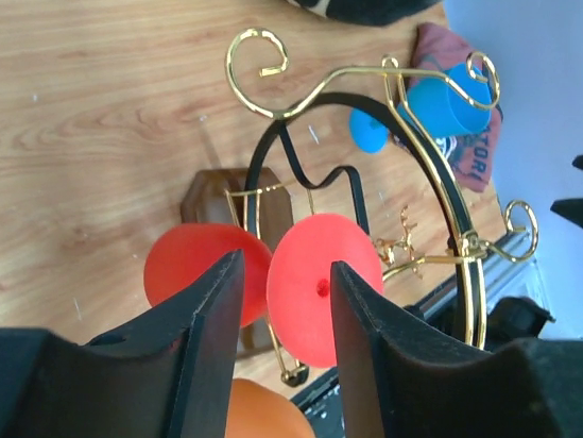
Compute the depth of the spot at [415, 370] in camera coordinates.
~5.1 cm
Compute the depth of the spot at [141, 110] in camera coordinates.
~43.0 cm
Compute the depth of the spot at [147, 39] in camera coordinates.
~43.7 cm
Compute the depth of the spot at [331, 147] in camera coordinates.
~57.2 cm
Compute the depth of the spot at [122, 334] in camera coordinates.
~7.5 cm
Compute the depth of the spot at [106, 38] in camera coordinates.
~41.3 cm
